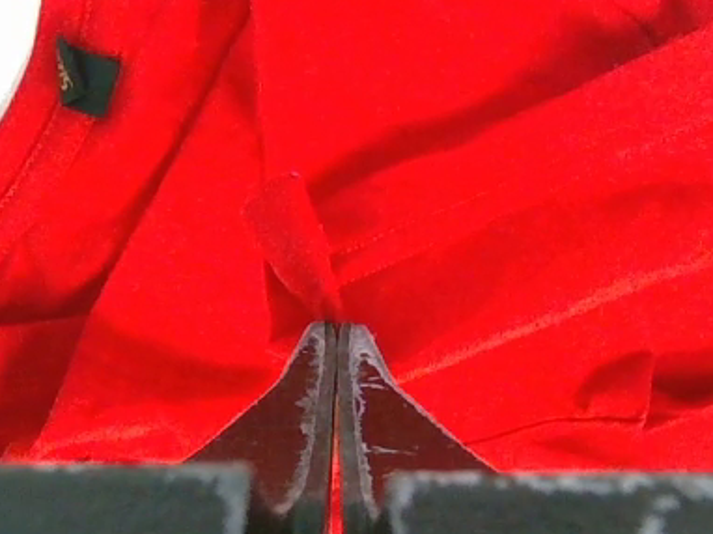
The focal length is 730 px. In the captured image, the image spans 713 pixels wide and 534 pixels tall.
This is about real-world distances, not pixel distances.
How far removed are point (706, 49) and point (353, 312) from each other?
11.1cm

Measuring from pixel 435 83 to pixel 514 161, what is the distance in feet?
0.092

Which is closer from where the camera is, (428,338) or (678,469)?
(428,338)

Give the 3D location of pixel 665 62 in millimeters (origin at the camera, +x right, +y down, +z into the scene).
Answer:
(78, -51, 179)

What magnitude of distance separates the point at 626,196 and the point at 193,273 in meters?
0.121

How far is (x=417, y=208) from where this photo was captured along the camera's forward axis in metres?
0.179

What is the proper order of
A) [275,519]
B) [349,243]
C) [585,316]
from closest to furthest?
[275,519], [349,243], [585,316]

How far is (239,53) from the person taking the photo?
0.190 metres

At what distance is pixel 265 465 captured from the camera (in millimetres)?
77

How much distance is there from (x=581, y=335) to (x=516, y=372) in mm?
25

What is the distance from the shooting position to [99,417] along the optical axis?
0.629ft

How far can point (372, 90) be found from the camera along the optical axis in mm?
177

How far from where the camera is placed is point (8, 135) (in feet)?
0.612

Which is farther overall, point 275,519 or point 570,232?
point 570,232

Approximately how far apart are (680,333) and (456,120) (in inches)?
5.06

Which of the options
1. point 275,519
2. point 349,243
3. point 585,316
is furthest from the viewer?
point 585,316

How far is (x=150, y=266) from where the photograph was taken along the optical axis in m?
0.203

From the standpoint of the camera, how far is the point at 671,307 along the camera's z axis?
249 mm

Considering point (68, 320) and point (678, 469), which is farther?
point (678, 469)

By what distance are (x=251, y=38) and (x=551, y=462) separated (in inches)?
7.13

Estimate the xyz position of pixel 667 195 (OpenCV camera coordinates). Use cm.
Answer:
(8.3, -1.9, 19.1)

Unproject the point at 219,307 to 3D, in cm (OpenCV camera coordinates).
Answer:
(-4.0, 1.2, 20.9)

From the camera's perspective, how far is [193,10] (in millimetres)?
185
